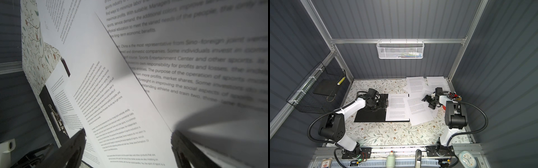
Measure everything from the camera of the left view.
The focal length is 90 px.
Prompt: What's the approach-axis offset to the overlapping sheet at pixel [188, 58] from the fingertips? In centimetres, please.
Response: 1.1 cm

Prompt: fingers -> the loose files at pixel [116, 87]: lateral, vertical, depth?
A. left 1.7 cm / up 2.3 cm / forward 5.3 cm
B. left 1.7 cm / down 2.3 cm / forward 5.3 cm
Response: A. left 1.7 cm / up 2.3 cm / forward 5.3 cm

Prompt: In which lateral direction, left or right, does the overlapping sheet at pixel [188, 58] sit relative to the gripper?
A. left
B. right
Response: B. right

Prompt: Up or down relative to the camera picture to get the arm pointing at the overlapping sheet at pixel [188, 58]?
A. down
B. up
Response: B. up

